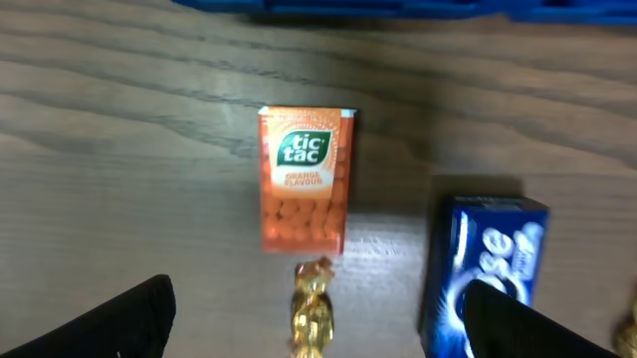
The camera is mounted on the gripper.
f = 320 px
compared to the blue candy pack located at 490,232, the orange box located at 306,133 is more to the left in this shot.
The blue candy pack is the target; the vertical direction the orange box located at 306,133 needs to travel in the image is down.
